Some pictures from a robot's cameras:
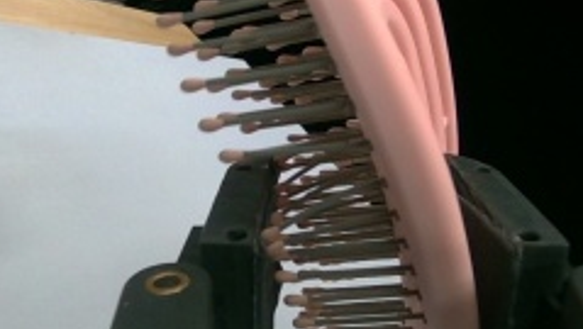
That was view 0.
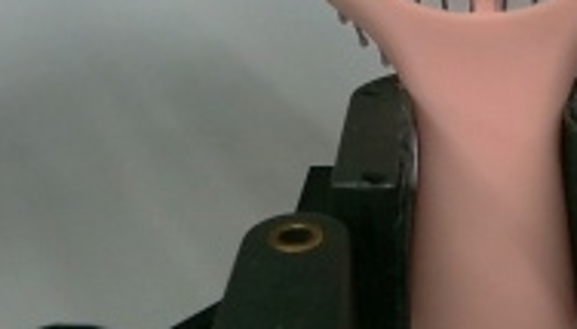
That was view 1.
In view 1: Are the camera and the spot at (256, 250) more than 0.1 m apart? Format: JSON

{"value": false}

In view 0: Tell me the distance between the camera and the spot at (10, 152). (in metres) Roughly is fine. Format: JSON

{"value_m": 0.28}

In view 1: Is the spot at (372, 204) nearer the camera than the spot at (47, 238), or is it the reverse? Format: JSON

{"value": "spot at (372, 204)"}

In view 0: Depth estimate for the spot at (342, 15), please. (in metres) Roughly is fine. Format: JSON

{"value_m": 0.07}

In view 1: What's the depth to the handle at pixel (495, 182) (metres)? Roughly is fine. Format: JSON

{"value_m": 0.09}

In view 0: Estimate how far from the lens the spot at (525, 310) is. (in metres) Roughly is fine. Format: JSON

{"value_m": 0.07}

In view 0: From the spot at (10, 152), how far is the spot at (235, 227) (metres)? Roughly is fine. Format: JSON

{"value_m": 0.24}

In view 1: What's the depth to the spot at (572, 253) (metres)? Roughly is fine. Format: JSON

{"value_m": 0.09}

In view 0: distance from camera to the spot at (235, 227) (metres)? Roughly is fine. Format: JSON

{"value_m": 0.08}

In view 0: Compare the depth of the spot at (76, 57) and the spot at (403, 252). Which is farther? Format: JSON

{"value": "spot at (76, 57)"}

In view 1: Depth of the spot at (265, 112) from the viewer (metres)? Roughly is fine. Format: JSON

{"value_m": 0.25}

